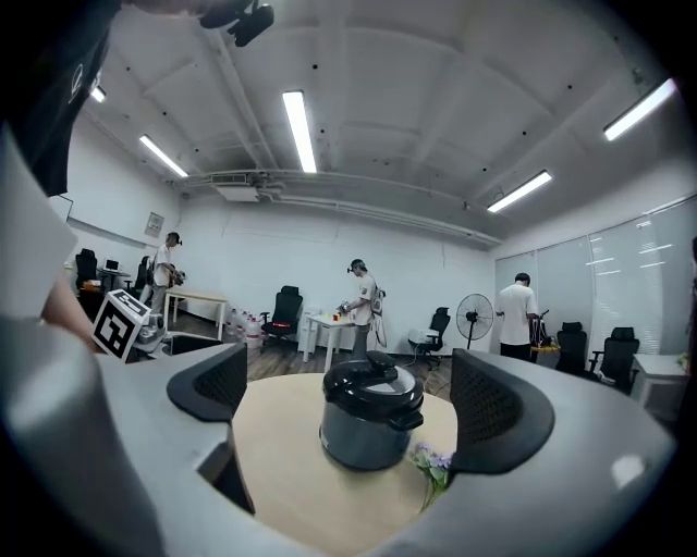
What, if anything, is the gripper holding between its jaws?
It isn't gripping anything

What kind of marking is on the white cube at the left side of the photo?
A black-and-white square fiducial marker

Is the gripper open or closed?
Open

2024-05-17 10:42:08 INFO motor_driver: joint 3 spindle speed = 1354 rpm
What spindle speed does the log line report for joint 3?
The log line reports a spindle speed of 1354 rpm.

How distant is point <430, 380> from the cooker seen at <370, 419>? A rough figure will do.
~2.6 m

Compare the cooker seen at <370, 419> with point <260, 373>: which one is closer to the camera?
the cooker seen at <370, 419>

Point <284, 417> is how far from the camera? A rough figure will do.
~0.4 m

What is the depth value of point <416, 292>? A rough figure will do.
~3.3 m

